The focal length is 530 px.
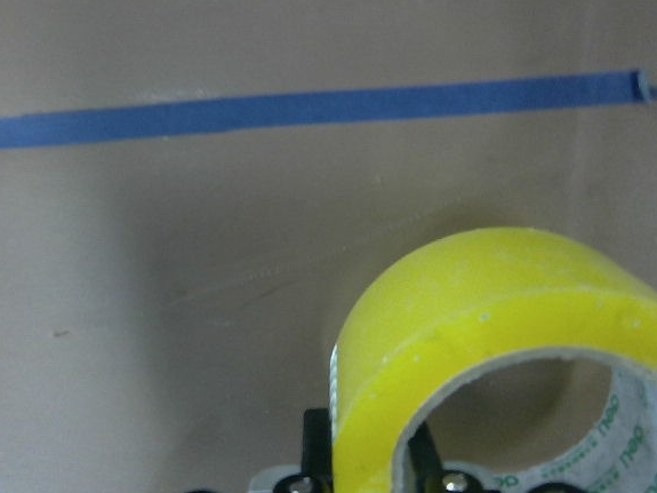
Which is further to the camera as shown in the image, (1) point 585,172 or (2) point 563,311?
(1) point 585,172

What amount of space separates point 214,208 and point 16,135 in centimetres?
7.0

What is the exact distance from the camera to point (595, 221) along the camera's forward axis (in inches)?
7.18

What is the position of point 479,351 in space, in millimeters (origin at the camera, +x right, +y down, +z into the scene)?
(34, 24, 120)

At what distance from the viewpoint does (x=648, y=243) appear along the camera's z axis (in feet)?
0.60

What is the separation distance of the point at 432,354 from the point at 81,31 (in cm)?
14.5

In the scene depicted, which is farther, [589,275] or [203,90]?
[203,90]

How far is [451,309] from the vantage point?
123 millimetres

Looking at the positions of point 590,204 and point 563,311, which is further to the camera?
point 590,204

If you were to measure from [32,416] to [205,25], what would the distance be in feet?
0.53

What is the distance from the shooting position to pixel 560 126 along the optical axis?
17.3 centimetres

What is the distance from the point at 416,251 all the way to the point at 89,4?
131 mm

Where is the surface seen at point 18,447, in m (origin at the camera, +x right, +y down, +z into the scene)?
(-0.126, 0.082, 0.211)

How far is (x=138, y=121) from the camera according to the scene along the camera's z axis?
17.4 centimetres

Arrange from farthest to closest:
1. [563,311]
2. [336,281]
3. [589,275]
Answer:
[336,281] → [589,275] → [563,311]

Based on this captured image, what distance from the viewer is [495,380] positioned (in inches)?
7.84

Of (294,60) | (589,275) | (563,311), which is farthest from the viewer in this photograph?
(294,60)

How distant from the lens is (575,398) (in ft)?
0.66

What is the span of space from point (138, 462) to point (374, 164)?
0.15 m

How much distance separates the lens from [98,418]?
0.678 feet

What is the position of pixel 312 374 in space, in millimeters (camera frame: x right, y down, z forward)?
(-6, 49, 200)

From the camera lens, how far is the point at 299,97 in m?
0.17

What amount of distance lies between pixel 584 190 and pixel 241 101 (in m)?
0.12
